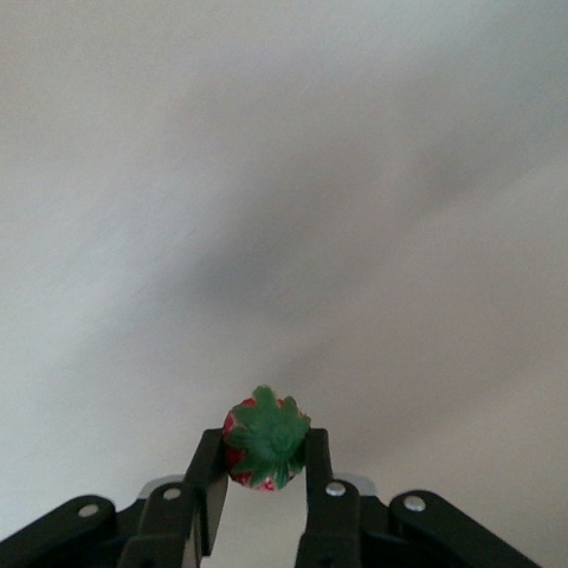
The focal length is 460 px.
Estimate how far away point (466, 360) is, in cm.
29.9
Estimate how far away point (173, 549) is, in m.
0.088
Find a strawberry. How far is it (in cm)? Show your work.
Location: (266, 439)
Edge pixels: (256, 489), (272, 391)
Size in the image = √((272 - 256)² + (489 - 391)²) = 99 px
Real size ≈ 3.2 cm
Depth = focal length × real size / size in the image = 460 × 3.2 / 99 = 14.9 cm
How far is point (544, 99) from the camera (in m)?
0.222
